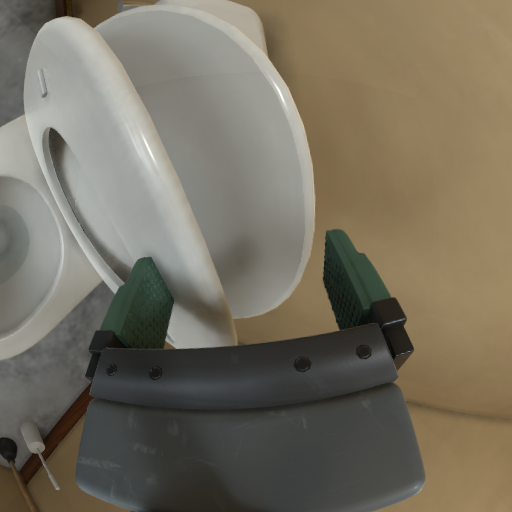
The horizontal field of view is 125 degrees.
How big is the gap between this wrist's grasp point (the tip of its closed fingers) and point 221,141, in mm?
103

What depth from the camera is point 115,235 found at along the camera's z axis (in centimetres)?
33.5

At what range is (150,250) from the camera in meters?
0.12

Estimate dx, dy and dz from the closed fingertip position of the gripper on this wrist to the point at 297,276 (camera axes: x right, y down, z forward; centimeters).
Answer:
(4.9, 1.2, 9.6)

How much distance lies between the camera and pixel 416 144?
25.1 centimetres

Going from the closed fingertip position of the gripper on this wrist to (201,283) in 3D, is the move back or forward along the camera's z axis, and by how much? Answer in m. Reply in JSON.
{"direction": "back", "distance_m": 0.021}

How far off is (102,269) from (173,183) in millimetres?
358

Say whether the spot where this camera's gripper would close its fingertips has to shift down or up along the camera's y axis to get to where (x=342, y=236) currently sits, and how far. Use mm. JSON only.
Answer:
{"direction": "up", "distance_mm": 17}

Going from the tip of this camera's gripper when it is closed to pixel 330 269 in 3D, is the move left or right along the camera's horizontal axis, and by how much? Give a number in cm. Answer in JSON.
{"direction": "right", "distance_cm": 4.7}

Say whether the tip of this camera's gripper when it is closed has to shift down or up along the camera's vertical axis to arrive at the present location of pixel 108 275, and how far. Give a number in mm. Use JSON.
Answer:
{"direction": "down", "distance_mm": 26}

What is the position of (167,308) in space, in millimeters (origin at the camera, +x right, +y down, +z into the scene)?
(-53, 32, 132)

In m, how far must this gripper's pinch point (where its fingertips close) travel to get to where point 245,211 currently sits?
0.08

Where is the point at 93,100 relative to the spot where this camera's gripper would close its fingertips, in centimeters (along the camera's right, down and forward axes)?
(-6.0, -7.4, -6.4)

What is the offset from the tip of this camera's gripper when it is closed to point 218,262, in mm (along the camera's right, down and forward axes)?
(-34, 0, 132)

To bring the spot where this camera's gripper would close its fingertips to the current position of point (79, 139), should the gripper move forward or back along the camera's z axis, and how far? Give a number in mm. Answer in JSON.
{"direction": "back", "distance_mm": 35}

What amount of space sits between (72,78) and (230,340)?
0.598ft

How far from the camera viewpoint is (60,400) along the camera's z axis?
713mm

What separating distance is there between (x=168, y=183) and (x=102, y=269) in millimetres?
358

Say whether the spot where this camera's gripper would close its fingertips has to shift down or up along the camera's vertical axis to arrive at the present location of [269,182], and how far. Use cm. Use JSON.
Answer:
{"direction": "up", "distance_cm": 6.4}

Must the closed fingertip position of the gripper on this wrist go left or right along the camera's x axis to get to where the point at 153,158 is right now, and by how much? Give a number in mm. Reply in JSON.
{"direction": "left", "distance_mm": 30}
